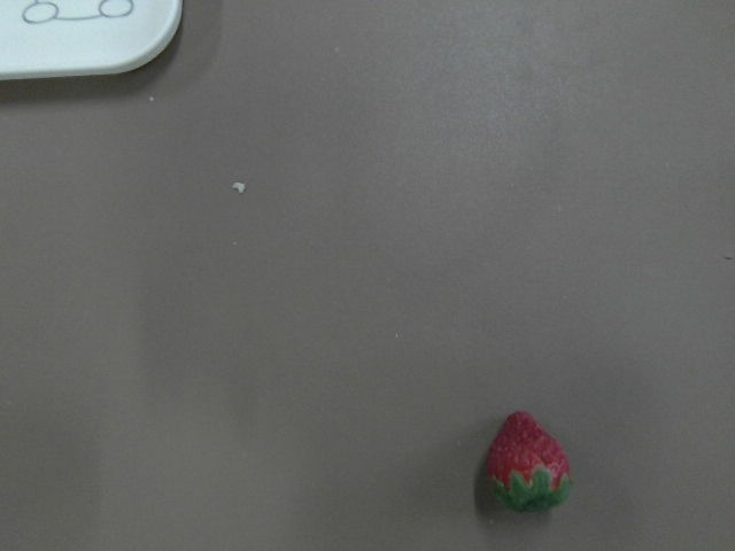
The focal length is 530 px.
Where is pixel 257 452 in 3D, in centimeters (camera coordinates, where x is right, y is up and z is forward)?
(-4.9, -7.9, 23.4)

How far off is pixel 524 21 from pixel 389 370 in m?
0.181

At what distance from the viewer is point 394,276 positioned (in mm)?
243

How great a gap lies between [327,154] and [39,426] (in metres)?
0.185

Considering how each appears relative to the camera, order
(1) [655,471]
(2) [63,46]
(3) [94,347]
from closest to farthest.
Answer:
(1) [655,471] < (3) [94,347] < (2) [63,46]

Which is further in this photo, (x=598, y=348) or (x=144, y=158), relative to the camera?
(x=144, y=158)

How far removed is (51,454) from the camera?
0.241 m

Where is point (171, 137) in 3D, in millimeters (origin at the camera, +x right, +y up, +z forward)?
(-97, 68, 263)

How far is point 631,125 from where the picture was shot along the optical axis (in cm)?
24.6

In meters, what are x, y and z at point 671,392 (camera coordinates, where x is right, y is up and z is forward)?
(0.129, -0.050, 0.224)

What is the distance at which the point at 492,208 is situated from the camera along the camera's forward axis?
0.803ft

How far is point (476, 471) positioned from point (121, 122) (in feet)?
0.780

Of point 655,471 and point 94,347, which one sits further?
point 94,347

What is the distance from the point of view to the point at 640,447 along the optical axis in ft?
0.727

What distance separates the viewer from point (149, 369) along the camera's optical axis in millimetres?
244

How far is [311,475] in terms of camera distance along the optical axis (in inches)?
9.08

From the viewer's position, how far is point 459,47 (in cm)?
25.9

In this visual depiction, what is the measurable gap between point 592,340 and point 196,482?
0.605ft

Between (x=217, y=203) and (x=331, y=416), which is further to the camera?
(x=217, y=203)

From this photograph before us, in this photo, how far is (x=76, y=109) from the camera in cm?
27.0

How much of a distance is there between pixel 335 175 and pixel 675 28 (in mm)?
178

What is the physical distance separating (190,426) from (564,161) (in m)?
0.210

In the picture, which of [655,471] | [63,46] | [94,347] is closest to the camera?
[655,471]
